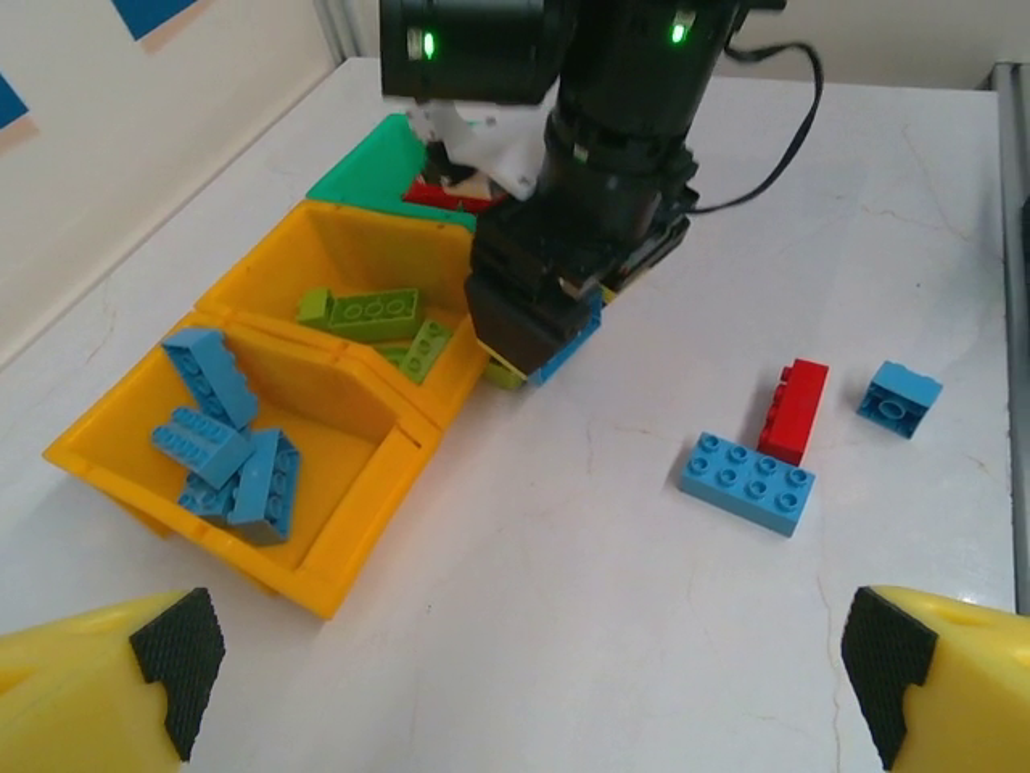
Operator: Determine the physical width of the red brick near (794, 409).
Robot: 24mm
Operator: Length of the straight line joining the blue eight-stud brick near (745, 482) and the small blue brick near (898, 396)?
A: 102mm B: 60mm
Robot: A
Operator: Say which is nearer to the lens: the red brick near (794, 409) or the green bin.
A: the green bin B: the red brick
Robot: B
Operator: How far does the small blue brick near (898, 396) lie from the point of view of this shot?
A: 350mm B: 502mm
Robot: A
